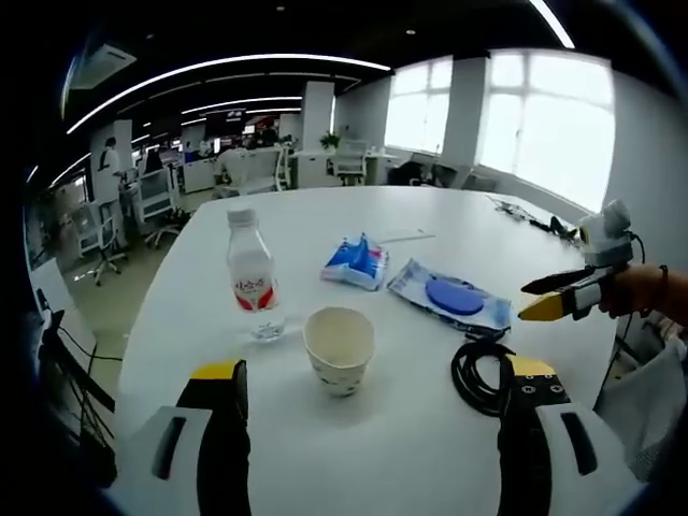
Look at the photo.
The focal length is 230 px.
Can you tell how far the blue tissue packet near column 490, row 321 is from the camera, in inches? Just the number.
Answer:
12.4
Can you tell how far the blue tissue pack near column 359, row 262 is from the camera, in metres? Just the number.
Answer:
0.410
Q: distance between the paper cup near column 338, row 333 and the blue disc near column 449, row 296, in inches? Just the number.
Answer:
8.9
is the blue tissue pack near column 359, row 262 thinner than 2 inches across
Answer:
No
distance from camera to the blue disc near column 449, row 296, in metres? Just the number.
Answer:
0.369
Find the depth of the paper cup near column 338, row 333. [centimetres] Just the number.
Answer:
22.1
